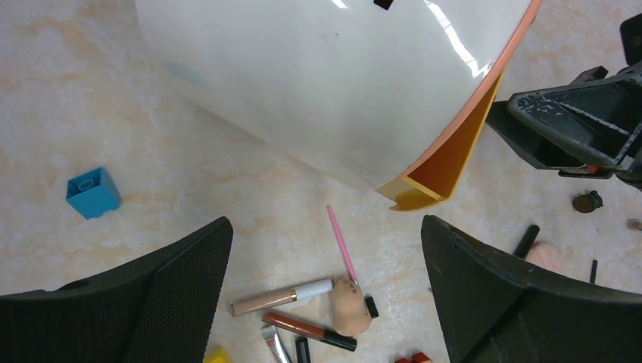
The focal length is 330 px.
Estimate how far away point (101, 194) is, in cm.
29.6
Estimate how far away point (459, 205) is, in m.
0.400
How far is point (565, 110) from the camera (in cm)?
23.5
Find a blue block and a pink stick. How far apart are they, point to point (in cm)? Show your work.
Blue block: at (92, 192), depth: about 29.0 cm
Pink stick: at (331, 213), depth: about 36.4 cm
Offset in the image plane: about 21.6 cm
Depth offset = 36.4 - 29.0 = 7.4 cm
Total distance = sqrt(offset in the image plane^2 + depth offset^2) = sqrt(21.6^2 + 7.4^2) = 22.8 cm
